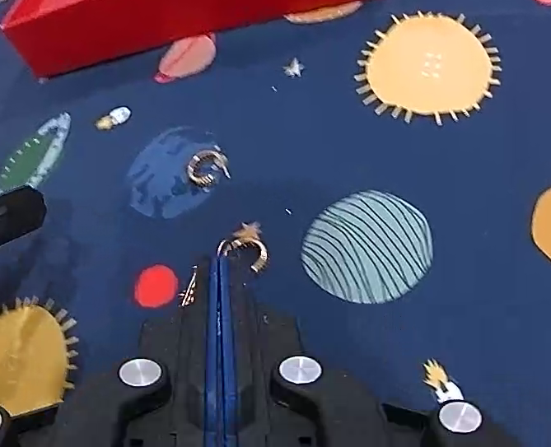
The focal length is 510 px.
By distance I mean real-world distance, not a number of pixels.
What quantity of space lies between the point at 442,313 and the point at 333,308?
40 millimetres

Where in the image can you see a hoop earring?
(247, 249)

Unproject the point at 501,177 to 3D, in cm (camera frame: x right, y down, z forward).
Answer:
(9.1, -1.6, 19.1)

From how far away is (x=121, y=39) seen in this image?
0.292 m

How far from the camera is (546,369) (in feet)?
0.493

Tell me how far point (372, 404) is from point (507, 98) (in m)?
0.179

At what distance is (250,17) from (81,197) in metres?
0.141

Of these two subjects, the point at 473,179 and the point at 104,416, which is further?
the point at 473,179

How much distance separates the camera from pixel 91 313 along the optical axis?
21.3 centimetres

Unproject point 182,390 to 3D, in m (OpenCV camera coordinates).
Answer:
(-0.015, 0.029, 0.082)

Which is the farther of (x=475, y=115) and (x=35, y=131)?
(x=35, y=131)

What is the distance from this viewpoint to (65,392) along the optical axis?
0.195 m

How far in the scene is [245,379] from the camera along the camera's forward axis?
84 millimetres

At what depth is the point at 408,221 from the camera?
0.195 meters

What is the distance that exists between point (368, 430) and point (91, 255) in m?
0.189

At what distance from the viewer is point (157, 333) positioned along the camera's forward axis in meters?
0.096

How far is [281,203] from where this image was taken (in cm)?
21.7
